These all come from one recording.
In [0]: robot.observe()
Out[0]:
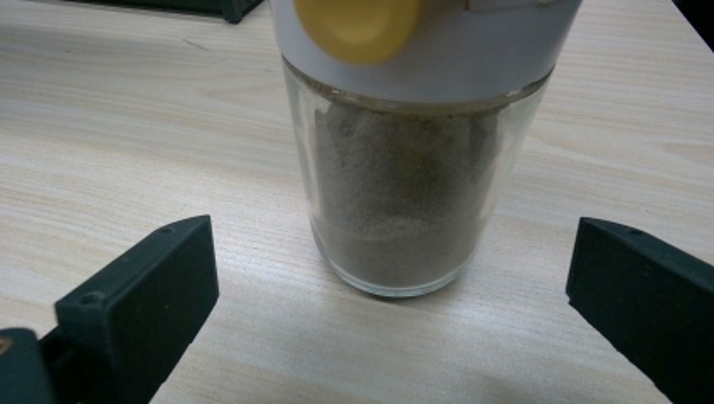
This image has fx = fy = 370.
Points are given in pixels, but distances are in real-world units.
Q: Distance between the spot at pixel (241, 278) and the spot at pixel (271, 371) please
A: approx 38 millimeters
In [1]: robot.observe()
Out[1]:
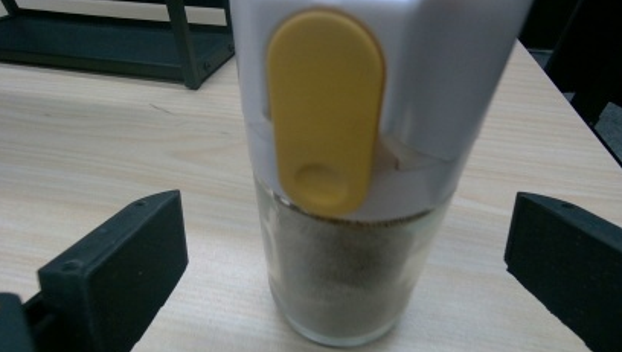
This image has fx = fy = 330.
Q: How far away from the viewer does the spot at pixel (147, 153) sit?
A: Close to 231 millimeters.
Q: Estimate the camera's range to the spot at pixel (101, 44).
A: Somewhere near 389 millimeters.
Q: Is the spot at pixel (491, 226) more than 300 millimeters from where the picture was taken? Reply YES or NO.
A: NO
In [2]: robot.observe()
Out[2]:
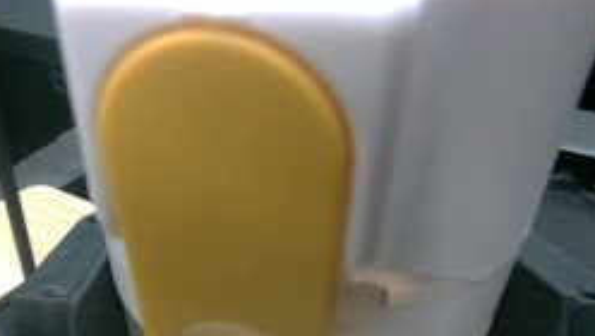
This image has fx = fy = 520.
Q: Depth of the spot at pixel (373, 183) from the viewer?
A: The camera is 50 millimeters from the spot at pixel (373, 183).
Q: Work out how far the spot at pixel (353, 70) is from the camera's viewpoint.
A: Estimated at 44 millimeters.
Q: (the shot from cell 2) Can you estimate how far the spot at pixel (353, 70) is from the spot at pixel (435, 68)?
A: Close to 7 millimeters.
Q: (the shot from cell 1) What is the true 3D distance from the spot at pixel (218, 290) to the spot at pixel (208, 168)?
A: It comes to 92 millimeters.
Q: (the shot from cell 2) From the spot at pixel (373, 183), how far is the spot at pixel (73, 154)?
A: That's roughly 1946 millimeters.
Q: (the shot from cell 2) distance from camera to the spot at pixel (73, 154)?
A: 1816 millimeters from the camera.
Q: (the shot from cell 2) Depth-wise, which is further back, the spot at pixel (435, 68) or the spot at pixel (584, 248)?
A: The spot at pixel (584, 248).
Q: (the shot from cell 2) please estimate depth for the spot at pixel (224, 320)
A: I'd say 59 millimeters.
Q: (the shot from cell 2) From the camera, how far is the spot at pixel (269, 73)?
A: The camera is 44 millimeters from the spot at pixel (269, 73).
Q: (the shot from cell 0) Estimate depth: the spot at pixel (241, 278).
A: Approximately 138 millimeters.
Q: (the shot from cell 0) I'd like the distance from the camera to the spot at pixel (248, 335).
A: It's about 123 millimeters away.
